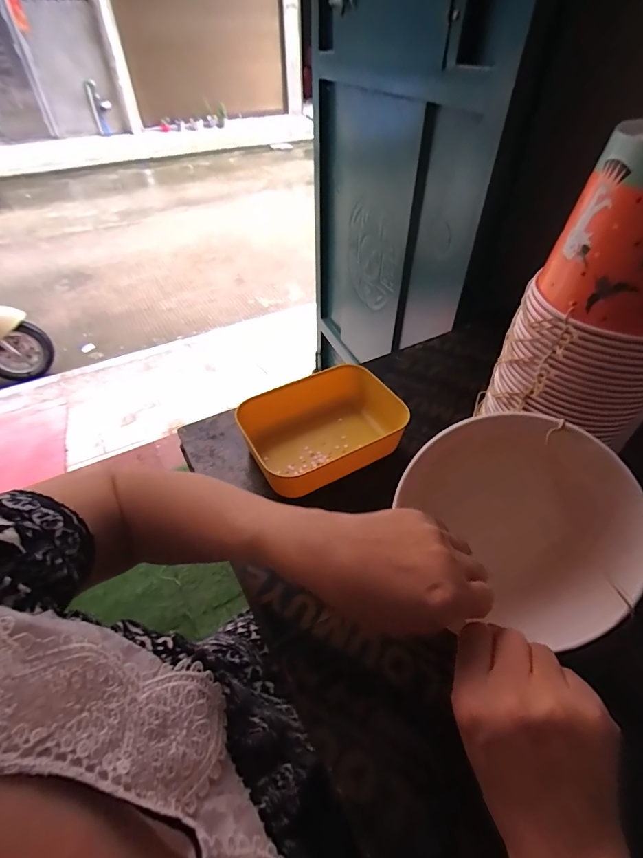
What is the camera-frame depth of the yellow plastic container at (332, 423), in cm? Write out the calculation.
Edges: (253, 458), (394, 392)
Physical span across the line of sight ~ 19.2 cm
Apparent span = sqrt((394 - 253)**2 + (458 - 392)**2) = 156 px
Focal length ~ 400 px
Depth = focal length * physical span / apparent span = 400 * 19.2 / 156 = 49.2 cm
